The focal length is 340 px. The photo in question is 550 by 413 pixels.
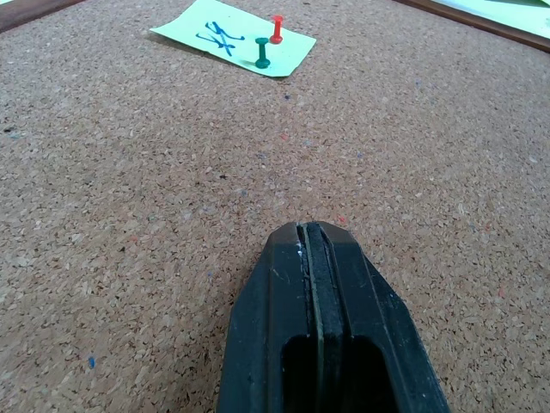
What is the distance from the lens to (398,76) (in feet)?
0.601

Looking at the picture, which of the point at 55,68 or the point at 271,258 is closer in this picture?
the point at 271,258

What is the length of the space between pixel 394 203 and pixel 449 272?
30 millimetres

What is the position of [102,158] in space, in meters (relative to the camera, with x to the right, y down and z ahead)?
(-0.060, -0.017, 0.117)

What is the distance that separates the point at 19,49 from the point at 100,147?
0.252 ft

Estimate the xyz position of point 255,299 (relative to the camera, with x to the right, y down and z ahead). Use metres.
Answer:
(-0.004, 0.018, 0.068)

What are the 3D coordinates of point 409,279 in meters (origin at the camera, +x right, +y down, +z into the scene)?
(0.042, 0.022, 0.105)

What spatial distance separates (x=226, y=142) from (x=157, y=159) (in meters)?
0.027

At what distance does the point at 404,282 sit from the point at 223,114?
0.313 ft

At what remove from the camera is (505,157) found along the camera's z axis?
0.152m

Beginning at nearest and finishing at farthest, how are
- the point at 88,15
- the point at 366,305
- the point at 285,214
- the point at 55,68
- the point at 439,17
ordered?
1. the point at 366,305
2. the point at 285,214
3. the point at 55,68
4. the point at 88,15
5. the point at 439,17

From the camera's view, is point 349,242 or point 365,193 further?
point 365,193

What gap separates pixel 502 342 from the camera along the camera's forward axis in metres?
0.096

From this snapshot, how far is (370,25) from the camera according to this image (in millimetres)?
219

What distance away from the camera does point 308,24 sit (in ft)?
0.677

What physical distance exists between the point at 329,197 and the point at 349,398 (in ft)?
0.235

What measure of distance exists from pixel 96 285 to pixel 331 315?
65mm

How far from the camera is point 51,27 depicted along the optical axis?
0.163m

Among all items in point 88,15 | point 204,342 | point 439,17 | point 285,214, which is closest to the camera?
point 204,342

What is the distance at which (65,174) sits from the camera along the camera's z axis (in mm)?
111

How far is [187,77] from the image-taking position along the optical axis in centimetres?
15.4

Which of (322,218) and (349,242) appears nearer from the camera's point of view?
(349,242)

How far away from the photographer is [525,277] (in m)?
0.112
